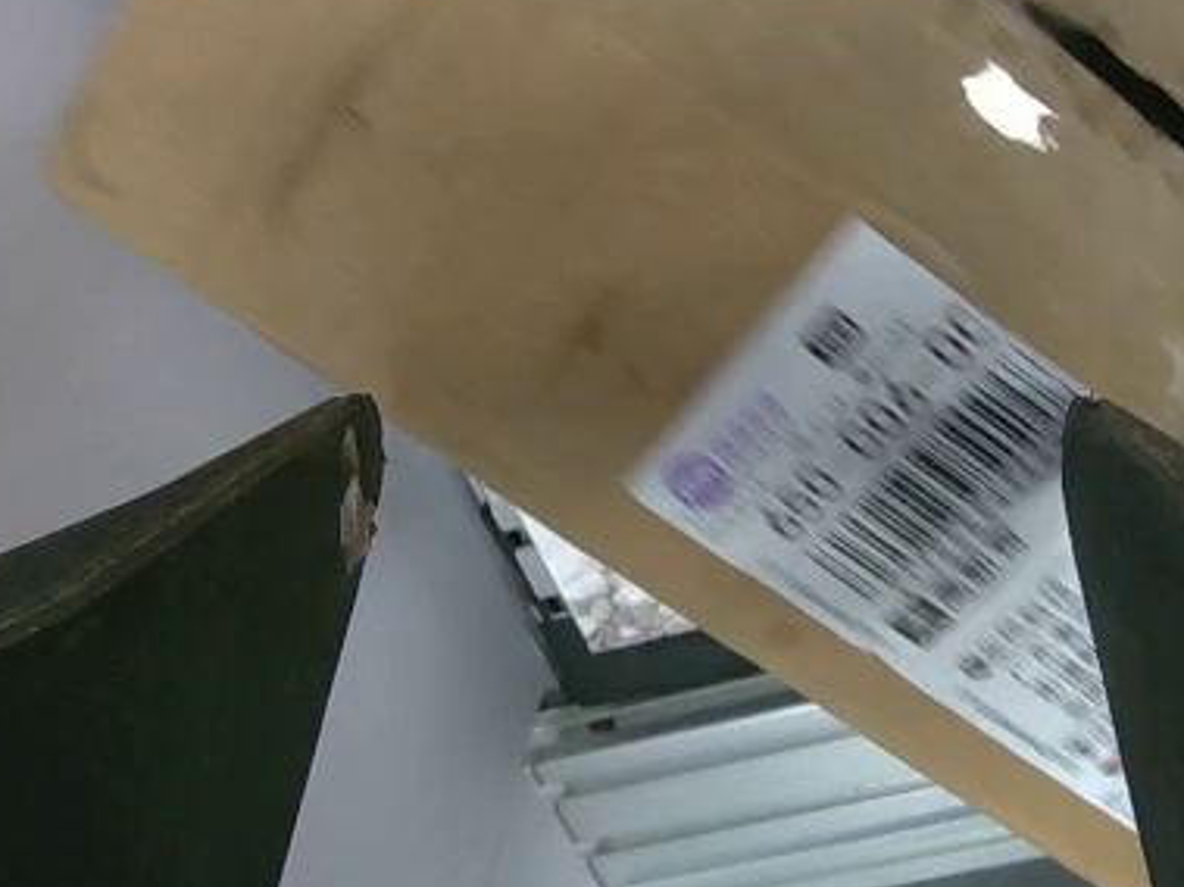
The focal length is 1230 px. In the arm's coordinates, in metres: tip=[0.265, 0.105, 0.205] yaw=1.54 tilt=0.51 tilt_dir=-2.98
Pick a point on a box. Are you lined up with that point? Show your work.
Box: at (560, 76)
Where the gripper would land: (722, 401)
Offset right in the image ≈ -0.017 m
Offset up in the image ≈ 0.042 m
Image right, in the arm's axes = (cos(yaw), sin(yaw)) = (cos(1.54), sin(1.54)) = (0.031, 1.000)
Image up, in the arm's axes = (-sin(yaw), cos(yaw)) = (-1.000, 0.031)
Move = offset right × image right + offset up × image up = -0.017 × (0.031, 1.000) + 0.042 × (-1.000, 0.031) = (-0.043, -0.016) m
Goal = tip + move = (0.265, 0.105) + (-0.043, -0.016) = (0.222, 0.089) m
Length of the move = √((-0.043)² + (-0.016)²) = 0.046 m
Lined up (within 0.02 m)? 0.046 ≥ 0.02, so no
